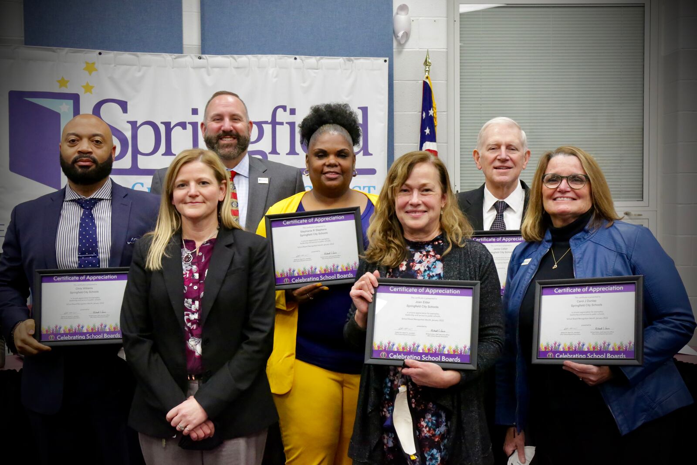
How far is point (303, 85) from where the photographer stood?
504 centimetres

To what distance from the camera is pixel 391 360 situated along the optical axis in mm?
1917

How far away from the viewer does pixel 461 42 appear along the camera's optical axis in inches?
217

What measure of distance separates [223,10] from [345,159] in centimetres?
315

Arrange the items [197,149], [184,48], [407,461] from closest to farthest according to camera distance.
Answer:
1. [407,461]
2. [197,149]
3. [184,48]

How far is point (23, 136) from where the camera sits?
190 inches

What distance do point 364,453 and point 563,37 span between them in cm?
495

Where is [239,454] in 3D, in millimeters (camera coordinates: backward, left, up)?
(-2146, 418, -853)

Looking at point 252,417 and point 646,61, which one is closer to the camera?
point 252,417

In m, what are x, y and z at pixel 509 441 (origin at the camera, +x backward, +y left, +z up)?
(-2.38, -0.69, -0.89)

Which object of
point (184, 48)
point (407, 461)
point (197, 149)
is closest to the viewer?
point (407, 461)

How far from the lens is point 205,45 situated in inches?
202

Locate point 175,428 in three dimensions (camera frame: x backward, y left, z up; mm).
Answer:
(-2094, 650, -735)

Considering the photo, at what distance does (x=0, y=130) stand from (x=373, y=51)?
3359 millimetres

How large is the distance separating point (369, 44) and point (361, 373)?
3.68m

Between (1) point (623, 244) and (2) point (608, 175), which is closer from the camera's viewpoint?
(1) point (623, 244)

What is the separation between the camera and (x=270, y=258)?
90.0 inches

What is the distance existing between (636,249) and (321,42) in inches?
150

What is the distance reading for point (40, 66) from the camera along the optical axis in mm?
4855

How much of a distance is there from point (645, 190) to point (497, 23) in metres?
2.23

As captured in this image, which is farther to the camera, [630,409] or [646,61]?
[646,61]

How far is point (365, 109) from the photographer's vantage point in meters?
5.04

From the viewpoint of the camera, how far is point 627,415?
204 centimetres
